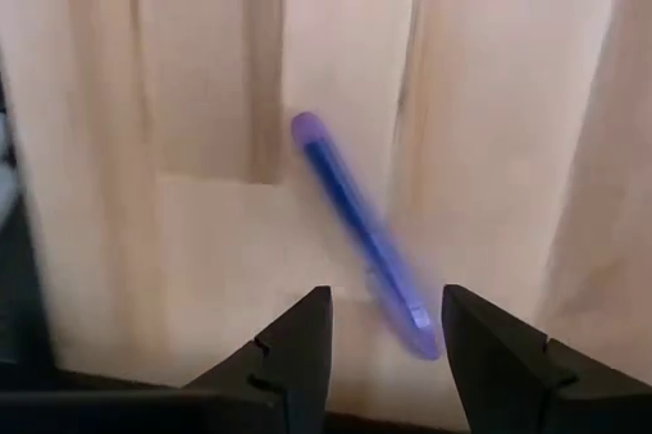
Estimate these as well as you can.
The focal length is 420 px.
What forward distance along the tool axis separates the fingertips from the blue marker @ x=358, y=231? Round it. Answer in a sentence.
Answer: The forward offset of the blue marker @ x=358, y=231 from the gripper's fingertips along the approach axis is 4 centimetres.
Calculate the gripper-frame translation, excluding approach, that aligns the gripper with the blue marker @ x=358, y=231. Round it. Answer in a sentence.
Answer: To aim the arm at the blue marker @ x=358, y=231, jog it 1 centimetre to the left and 0 centimetres up.
